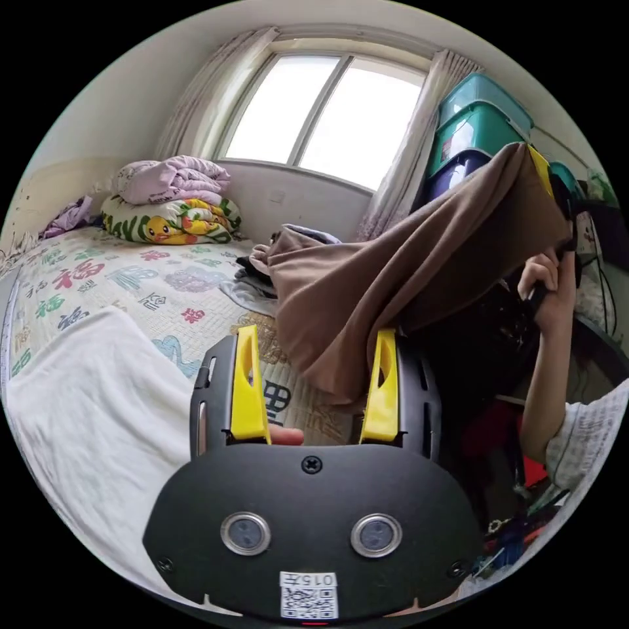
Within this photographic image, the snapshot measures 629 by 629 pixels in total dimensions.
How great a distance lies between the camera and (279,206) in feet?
3.650

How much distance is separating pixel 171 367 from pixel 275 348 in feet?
0.637

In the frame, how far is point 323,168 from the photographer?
111.0 centimetres

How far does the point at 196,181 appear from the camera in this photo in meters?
0.668

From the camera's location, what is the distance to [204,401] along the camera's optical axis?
0.215 feet

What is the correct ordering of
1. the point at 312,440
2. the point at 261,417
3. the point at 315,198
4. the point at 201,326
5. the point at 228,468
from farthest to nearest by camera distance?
the point at 315,198 > the point at 201,326 > the point at 312,440 > the point at 261,417 > the point at 228,468

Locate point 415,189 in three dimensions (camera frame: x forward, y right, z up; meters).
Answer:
(0.723, 0.511, 0.675)

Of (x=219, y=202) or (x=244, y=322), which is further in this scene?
(x=219, y=202)

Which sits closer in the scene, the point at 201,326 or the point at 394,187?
the point at 201,326

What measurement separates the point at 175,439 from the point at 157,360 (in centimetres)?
9.4

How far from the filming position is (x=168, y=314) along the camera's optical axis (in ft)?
1.042

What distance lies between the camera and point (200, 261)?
2.032ft

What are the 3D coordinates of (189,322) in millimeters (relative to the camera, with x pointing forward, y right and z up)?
(326, -263, -3)

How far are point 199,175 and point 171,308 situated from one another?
34.58 inches

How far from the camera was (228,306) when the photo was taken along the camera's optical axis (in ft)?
1.388

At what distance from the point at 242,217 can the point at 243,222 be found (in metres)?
0.038

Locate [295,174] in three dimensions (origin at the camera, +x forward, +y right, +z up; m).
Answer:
(1.013, -0.142, 0.990)

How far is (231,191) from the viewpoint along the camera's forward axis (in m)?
1.094

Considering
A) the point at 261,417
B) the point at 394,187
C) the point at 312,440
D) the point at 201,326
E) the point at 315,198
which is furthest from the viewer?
the point at 315,198

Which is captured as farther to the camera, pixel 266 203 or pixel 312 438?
pixel 266 203

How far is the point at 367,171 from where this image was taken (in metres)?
1.049

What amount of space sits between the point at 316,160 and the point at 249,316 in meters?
1.400

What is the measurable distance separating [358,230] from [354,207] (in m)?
0.162
